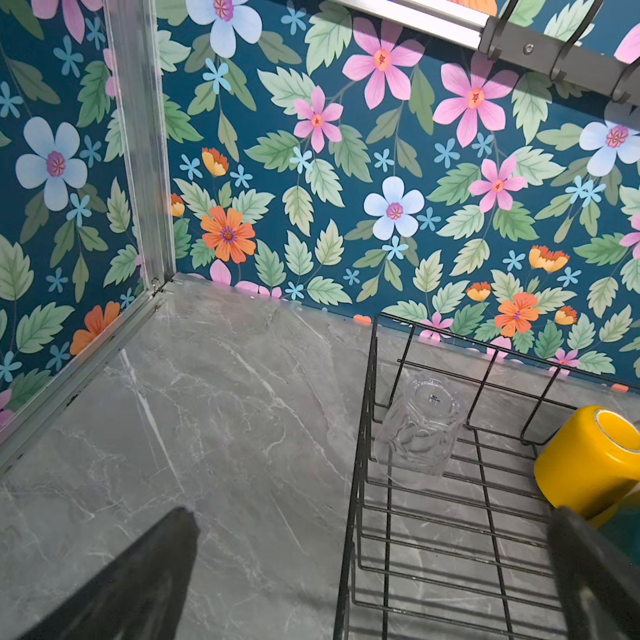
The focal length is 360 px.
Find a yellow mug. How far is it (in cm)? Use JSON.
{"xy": [594, 461], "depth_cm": 35.4}
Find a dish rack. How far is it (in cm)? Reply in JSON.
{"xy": [445, 563], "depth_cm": 35.1}
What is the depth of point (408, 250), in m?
0.569
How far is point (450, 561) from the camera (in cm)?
35.4
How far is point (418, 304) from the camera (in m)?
0.619
